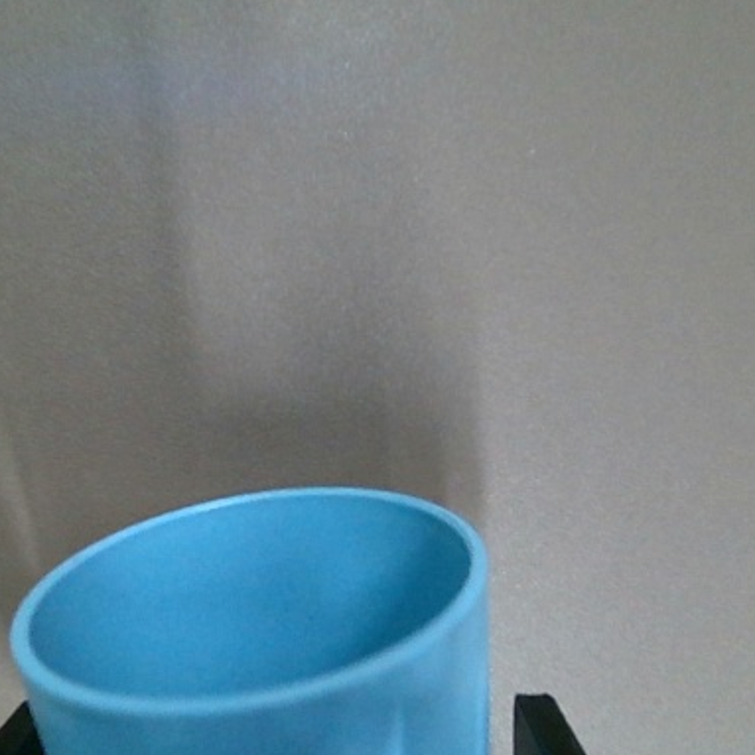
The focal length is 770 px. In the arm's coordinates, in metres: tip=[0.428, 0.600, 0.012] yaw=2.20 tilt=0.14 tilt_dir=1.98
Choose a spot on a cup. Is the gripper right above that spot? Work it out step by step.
Cup: pixel (259, 748)
Where the gripper would land: (291, 712)
Gap right in the picture ≈ -0.008 m
Gap up in the picture ≈ 0.027 m (as if seen from straight overhead; perspective puts the point's pixel below the landing spot)
Picture right, in the arm's axes = (cos(yaw), sin(yaw)) = (cos(2.20), sin(2.20)) = (-0.589, 0.808)
Picture up, in the arm's axes = (-sin(yaw), cos(yaw)) = (-0.808, -0.589)
Move = gap right × picture right + gap up × picture up = -0.008 × (-0.589, 0.808) + 0.027 × (-0.808, -0.589) = (-0.017, -0.022) m
Goal = tip + move = (0.428, 0.600) + (-0.017, -0.022) = (0.411, 0.578) m
Distance to move = √((-0.017)² + (-0.022)²) = 0.028 m
Lined up (within 0.02 m)? 0.028 ≥ 0.02, so no
